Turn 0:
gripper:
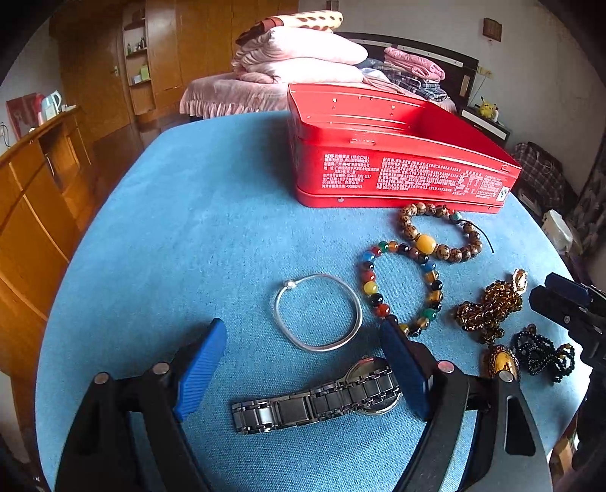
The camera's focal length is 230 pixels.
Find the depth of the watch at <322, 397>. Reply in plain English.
91 mm, roughly.

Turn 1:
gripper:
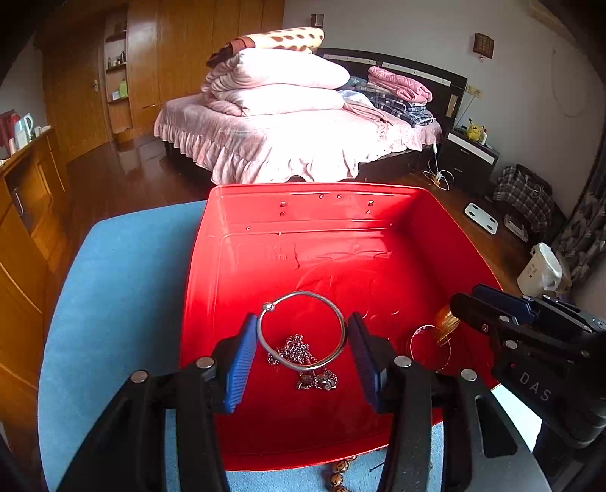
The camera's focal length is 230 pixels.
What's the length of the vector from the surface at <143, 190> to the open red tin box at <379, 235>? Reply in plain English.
Straight line: 1669 mm.

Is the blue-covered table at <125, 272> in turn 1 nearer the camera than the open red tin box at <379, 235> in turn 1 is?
yes

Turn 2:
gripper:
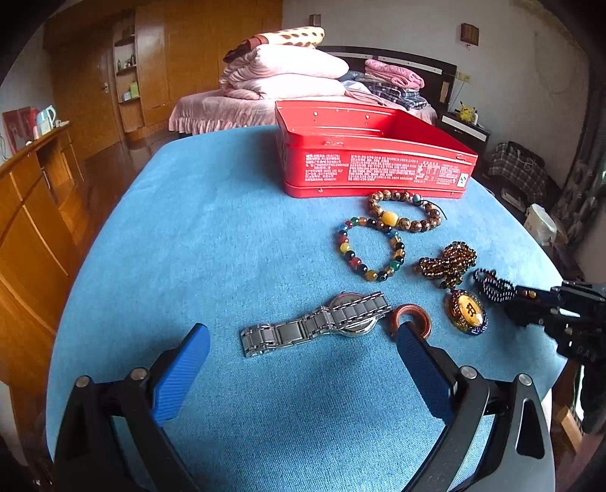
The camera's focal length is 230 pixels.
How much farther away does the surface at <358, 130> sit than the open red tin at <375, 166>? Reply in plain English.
Looks like 177 mm.

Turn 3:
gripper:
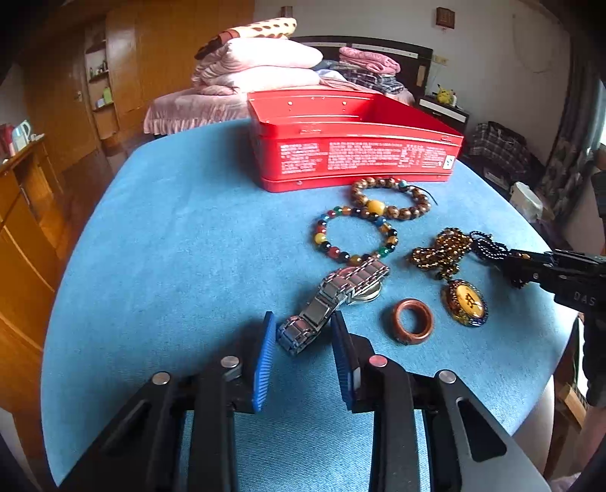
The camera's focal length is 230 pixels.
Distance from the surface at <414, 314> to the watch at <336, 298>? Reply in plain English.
It's about 55 mm.

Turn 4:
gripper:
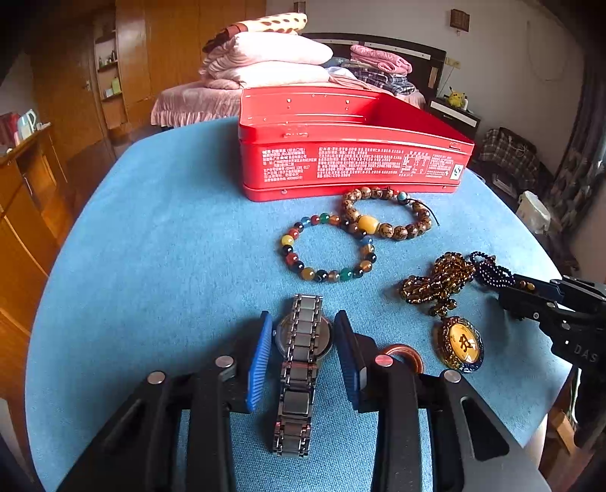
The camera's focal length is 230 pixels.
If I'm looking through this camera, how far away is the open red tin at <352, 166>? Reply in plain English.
185 mm.

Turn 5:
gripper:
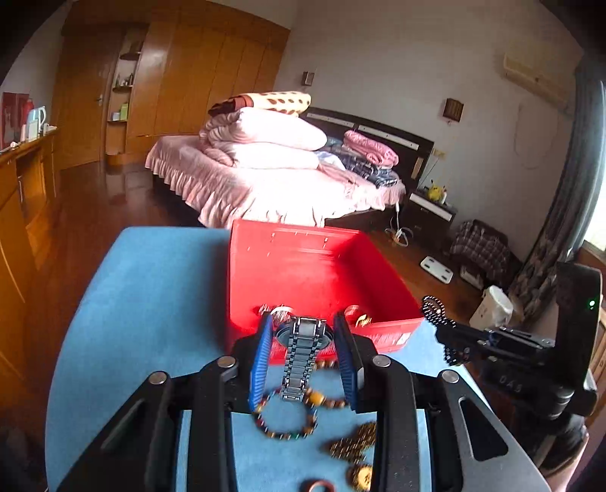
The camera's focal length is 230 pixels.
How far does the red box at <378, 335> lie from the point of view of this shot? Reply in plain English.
The camera is 256 mm from the red box at <378, 335>.

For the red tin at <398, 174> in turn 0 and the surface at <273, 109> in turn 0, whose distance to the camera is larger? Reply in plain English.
My answer is the surface at <273, 109> in turn 0.

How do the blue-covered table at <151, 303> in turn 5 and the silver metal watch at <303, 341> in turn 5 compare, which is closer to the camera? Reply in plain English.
That's the silver metal watch.

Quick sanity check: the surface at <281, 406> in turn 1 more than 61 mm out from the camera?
yes

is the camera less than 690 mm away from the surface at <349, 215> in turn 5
no

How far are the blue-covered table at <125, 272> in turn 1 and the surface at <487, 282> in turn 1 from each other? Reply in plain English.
approx 379 mm

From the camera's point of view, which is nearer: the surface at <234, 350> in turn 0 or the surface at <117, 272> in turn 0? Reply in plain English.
The surface at <234, 350> in turn 0, I think.

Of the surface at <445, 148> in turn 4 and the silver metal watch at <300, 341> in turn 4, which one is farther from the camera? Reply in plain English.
The surface at <445, 148> in turn 4 is farther.

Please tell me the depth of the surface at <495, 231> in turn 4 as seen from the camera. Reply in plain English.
I'd estimate 193 mm.

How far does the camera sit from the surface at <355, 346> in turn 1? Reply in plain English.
Maybe 96 mm.

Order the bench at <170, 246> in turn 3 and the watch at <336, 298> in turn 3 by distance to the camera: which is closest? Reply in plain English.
Going with the watch.

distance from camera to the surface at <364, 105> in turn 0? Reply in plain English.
Looks like 306 mm.

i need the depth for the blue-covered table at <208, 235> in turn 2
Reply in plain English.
About 191 mm from the camera.

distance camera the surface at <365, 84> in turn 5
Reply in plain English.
2251 mm or so.

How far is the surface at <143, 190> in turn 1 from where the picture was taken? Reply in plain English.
1314 mm, roughly.

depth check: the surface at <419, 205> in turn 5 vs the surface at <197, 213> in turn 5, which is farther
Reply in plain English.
That would be the surface at <419, 205> in turn 5.

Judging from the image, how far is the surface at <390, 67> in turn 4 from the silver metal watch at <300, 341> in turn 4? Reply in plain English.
It comes to 1875 mm.

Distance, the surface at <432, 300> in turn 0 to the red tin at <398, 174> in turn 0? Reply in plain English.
approx 99 mm

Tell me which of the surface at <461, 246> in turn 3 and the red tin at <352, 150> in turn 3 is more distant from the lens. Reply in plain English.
The red tin at <352, 150> in turn 3 sits farther back.

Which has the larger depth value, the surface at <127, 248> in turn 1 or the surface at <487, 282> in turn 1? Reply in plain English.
The surface at <127, 248> in turn 1 is deeper.

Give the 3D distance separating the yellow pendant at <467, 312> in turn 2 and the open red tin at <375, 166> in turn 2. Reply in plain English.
It comes to 162 mm.

